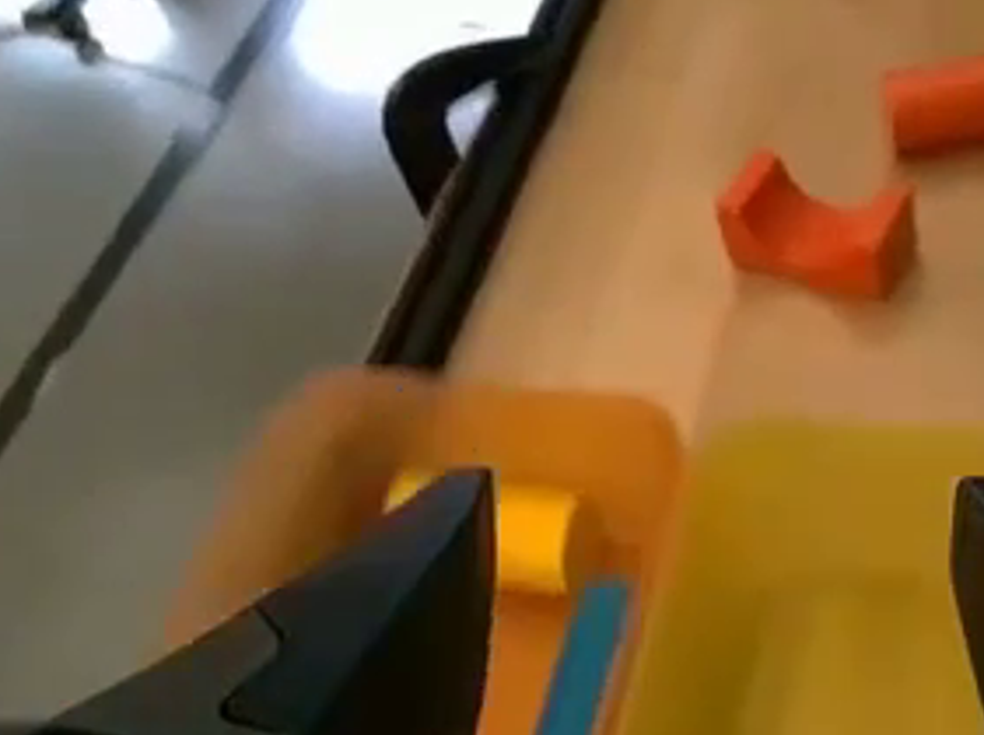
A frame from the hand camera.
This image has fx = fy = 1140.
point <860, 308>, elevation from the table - 0 millimetres
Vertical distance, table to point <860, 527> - 28 millimetres
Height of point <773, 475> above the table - 51 millimetres
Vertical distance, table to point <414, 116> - 24 millimetres
